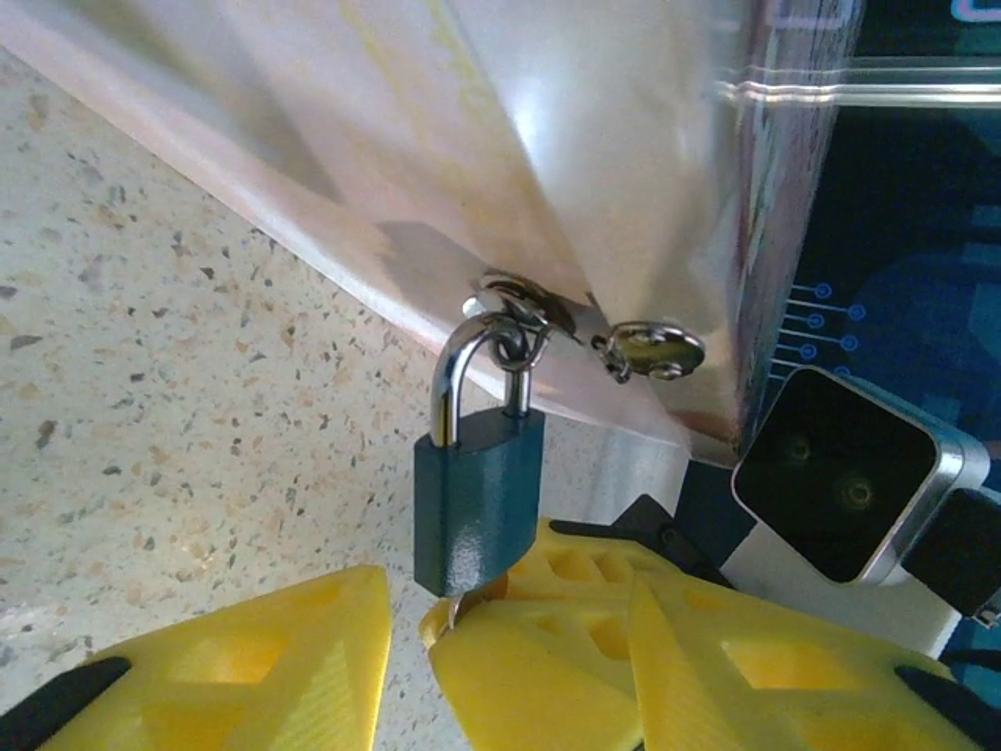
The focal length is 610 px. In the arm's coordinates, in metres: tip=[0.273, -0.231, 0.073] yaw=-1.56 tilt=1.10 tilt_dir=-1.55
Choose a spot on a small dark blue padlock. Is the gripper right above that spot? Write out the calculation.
Small dark blue padlock: at (477, 501)
Going straight down, the gripper lands at: (222, 483)
Gap right in the image ~ 0.004 m
Gap up in the image ~ 0.014 m, ignoring height (the point only appears below the landing spot because of the viewpoint)
Image right, in the arm's axes = (cos(yaw), sin(yaw)) = (cos(-1.56), sin(-1.56)) = (0.011, -1.000)
Image up, in the arm's axes = (-sin(yaw), cos(yaw)) = (1.000, 0.011)
Move = gap right * image right + gap up * image up = 0.004 * (0.011, -1.000) + 0.014 * (1.000, 0.011) = (0.014, -0.004) m
Target = tip + move = (0.273, -0.231) + (0.014, -0.004) = (0.287, -0.235) m
Length of the move = sqrt(0.014**2 + (-0.004)**2) = 0.015 m
Lined up (within 0.02 m)? 0.015 < 0.02, so yes
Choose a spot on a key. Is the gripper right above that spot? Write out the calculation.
Key: at (457, 607)
Going straight down, the gripper lands at: (222, 483)
Gap right in the image ~ 0.003 m
Gap up in the image ~ -0.010 m
Image right, in the arm's axes = (cos(yaw), sin(yaw)) = (cos(-1.56), sin(-1.56)) = (0.011, -1.000)
Image up, in the arm's axes = (-sin(yaw), cos(yaw)) = (1.000, 0.011)
Move = gap right * image right + gap up * image up = 0.003 * (0.011, -1.000) + (-0.010) * (1.000, 0.011) = (-0.010, -0.003) m
Target = tip + move = (0.273, -0.231) + (-0.010, -0.003) = (0.263, -0.234) m
Length of the move = sqrt((-0.010)**2 + (-0.003)**2) = 0.010 m
Lined up (within 0.02 m)? 0.010 < 0.02, so yes
